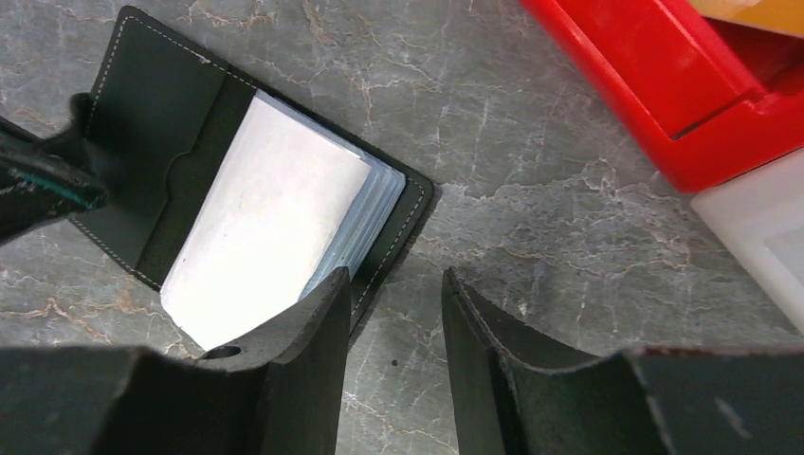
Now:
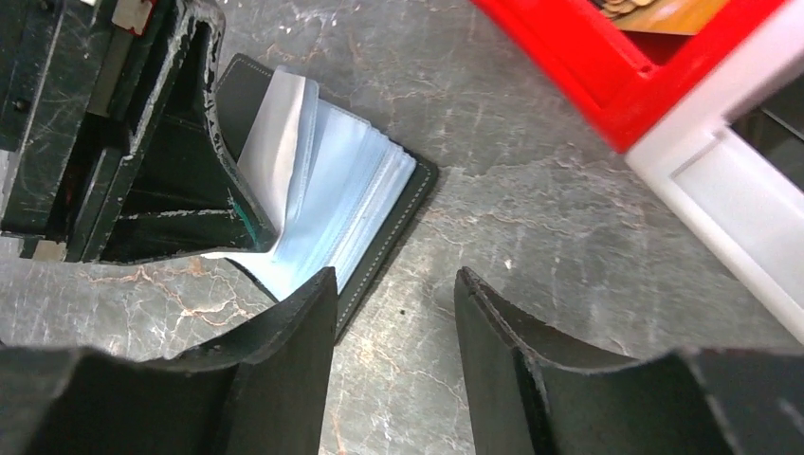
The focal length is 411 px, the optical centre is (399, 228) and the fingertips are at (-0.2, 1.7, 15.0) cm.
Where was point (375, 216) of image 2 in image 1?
[356, 250]
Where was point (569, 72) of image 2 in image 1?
[625, 82]
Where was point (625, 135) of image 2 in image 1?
[700, 176]
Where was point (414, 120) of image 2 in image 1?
[399, 120]
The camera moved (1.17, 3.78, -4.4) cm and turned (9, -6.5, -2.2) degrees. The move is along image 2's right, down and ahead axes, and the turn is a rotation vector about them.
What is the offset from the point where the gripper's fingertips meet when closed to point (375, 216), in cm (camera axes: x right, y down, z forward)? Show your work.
In image 1: (356, 250)
Lens distortion: small
Without the rotation = (356, 250) rotated by (-9, 6.5, 2.2) degrees = (400, 315)
Disparity in y = 315 - 216 = 99 px
Pixels from centre = 315 - 228 = 87 px
Depth = (focal length * move down - pixels from centre * move ahead) / disparity = (411 * 3.78 - 87 * (-4.4)) / 99 = (1553.58 - (-382.8)) / 99 = 1936.38 / 99 = 19.6 cm
Right of the camera = (x - centre x) * depth / focal length = (375 - 399) * 19.6 / 411 = -1.1 cm
Down from the camera = (y - centre y) * depth / focal length = (216 - 228) * 19.6 / 411 = -0.6 cm
From the fingertips = (right, down, depth) - fingertips = (-1.1, -0.6, 19.6) - (-0.2, 1.7, 15.0) = (-0.9, -2.3, 4.6) cm
Would closing now pinch that exact spot? no
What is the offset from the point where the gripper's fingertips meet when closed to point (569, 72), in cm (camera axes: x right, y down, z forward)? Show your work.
In image 1: (625, 82)
Lens distortion: small
Without the rotation = (625, 82) rotated by (-9, 6.5, 2.2) degrees = (683, 153)
Disparity in x = 683 - 569 = 114 px
Pixels from centre = 683 - 399 = 284 px
Depth = (focal length * move right - pixels from centre * move ahead) / disparity = (411 * 1.17 - 284 * (-4.4)) / 114 = (480.87 - (-1249.6)) / 114 = 1730.47 / 114 = 15.2 cm
Right of the camera = (x - centre x) * depth / focal length = (569 - 399) * 15.2 / 411 = 6.3 cm
Down from the camera = (y - centre y) * depth / focal length = (72 - 228) * 15.2 / 411 = -5.8 cm
From the fingertips = (right, down, depth) - fingertips = (6.3, -5.8, 15.2) - (-0.2, 1.7, 15.0) = (6.5, -7.5, 0.2) cm
Would closing now pinch that exact spot? no
